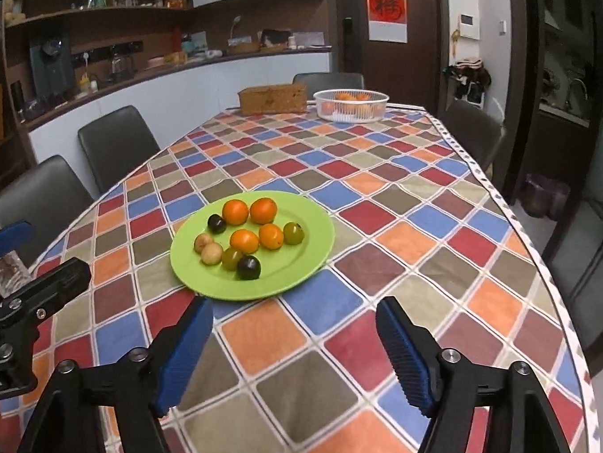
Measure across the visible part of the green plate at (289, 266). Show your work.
True size ≈ 21.5 cm
Opposite edges: (171, 265), (332, 225)
Size in the image = √((332 - 171)² + (265 - 225)²) = 166 px
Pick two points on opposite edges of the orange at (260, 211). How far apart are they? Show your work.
True size ≈ 4.0 cm
Opposite edges: (250, 214), (277, 207)
Size in the image = √((277 - 250)² + (214 - 207)²) = 28 px
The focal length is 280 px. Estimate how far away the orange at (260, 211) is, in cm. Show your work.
Distance from the camera = focal length × true size / size in the image = 280 × 4.0 / 28 = 40.0 cm
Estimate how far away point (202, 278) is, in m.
0.305
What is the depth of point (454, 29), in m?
1.498
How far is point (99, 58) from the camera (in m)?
1.144
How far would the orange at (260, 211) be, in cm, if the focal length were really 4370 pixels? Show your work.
Distance from the camera = focal length × true size / size in the image = 4370 × 4.0 / 28 = 624.3 cm
